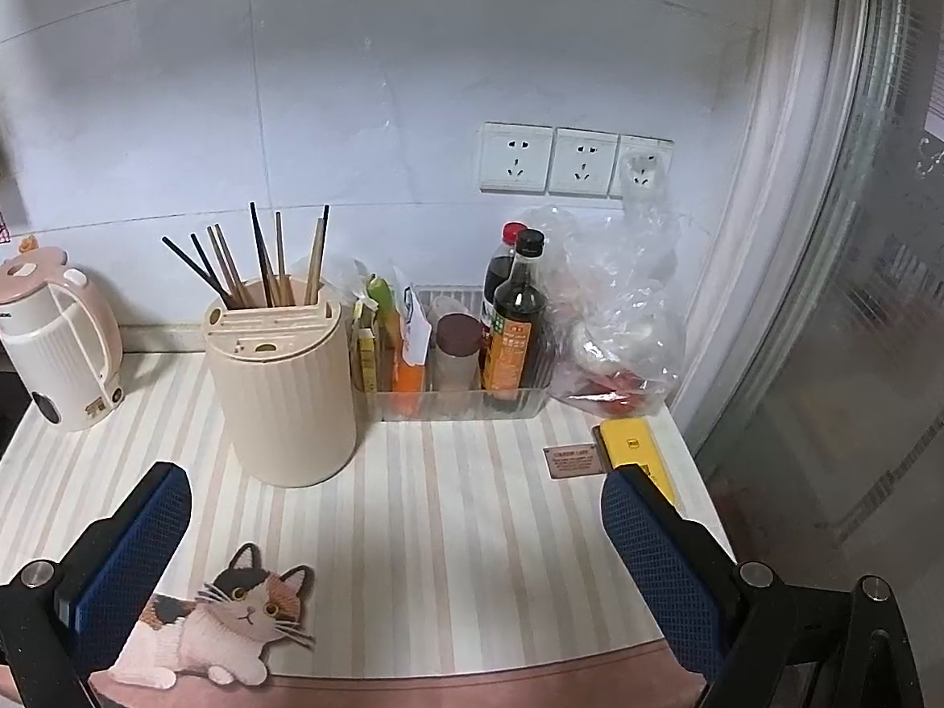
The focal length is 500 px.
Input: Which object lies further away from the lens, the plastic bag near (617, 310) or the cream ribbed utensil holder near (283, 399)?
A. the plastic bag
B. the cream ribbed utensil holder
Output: A. the plastic bag
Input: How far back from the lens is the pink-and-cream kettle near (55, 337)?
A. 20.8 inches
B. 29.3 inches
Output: A. 20.8 inches
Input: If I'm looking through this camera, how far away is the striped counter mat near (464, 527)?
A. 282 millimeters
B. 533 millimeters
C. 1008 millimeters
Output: B. 533 millimeters
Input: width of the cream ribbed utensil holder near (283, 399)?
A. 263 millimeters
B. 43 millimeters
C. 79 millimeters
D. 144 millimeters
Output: D. 144 millimeters
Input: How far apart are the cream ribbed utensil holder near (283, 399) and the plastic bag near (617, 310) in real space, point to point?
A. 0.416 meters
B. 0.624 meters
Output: A. 0.416 meters
